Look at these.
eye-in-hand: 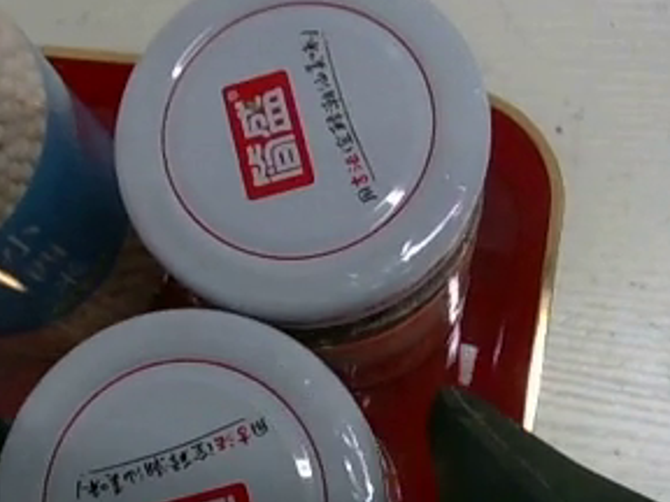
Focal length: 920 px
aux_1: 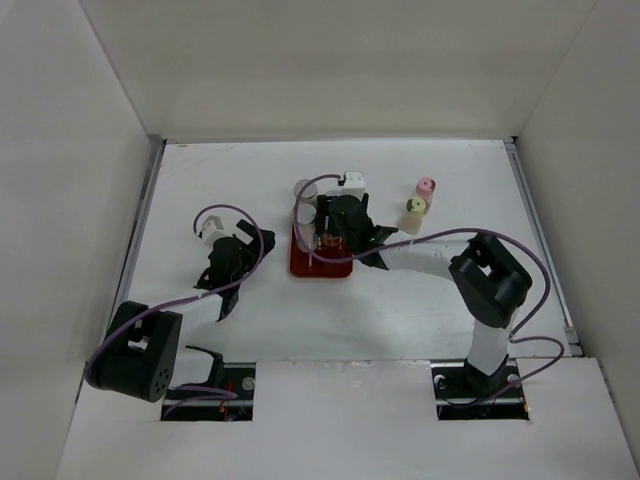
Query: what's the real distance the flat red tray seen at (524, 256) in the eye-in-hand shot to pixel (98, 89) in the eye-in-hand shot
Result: ~0.122 m.
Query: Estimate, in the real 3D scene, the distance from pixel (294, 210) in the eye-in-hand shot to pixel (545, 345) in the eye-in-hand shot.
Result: ~0.110 m.
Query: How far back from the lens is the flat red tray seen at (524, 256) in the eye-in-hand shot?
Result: ~0.227 m.
